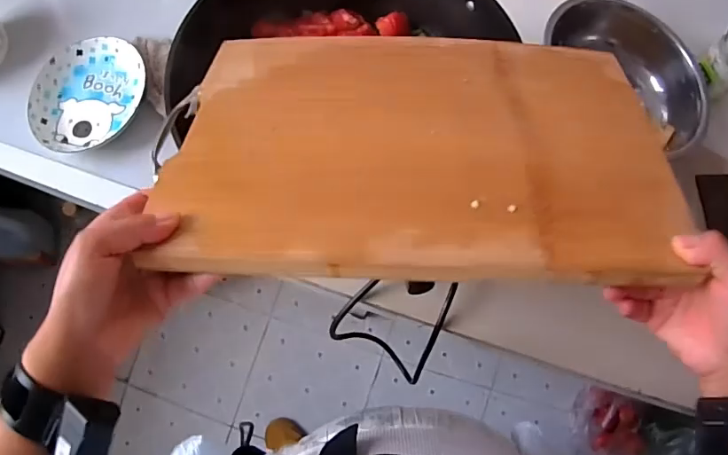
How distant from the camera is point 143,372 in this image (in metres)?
1.245

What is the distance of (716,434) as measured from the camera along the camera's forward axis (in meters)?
0.263

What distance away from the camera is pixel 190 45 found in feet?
1.556

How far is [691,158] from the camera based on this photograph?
72.5 centimetres

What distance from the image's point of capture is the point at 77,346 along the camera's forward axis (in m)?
0.276

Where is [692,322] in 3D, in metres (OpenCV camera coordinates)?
(0.224, 0.062, 0.317)

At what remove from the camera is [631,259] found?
294 millimetres

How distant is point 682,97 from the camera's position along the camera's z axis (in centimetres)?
69.5

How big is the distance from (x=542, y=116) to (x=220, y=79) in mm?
253

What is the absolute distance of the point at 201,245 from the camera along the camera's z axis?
0.305 meters

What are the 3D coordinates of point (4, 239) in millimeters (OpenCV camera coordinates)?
(-893, 20, 1143)

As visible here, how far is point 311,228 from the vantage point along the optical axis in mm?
310

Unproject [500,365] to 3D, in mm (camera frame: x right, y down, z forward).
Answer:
(344, 344, 1309)
